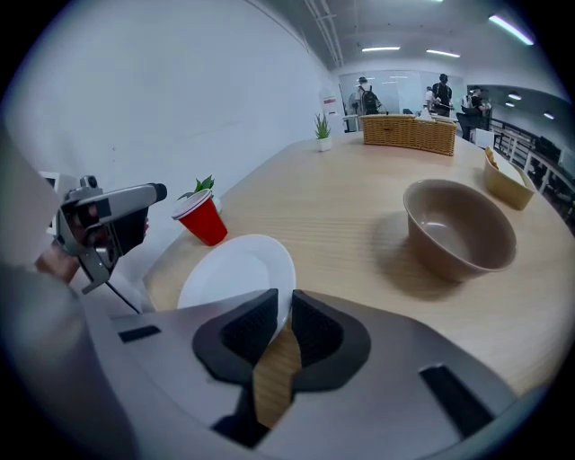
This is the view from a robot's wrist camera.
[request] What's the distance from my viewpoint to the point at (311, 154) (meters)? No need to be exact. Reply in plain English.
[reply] The z-distance from the camera to the point at (311, 154) is 0.47 m.
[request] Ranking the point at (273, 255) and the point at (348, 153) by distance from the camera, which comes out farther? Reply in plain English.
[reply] Of the point at (273, 255) and the point at (348, 153), the more remote from the camera is the point at (348, 153).
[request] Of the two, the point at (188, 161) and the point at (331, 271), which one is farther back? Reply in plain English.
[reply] When the point at (188, 161) and the point at (331, 271) are compared by camera distance, the farther is the point at (188, 161).
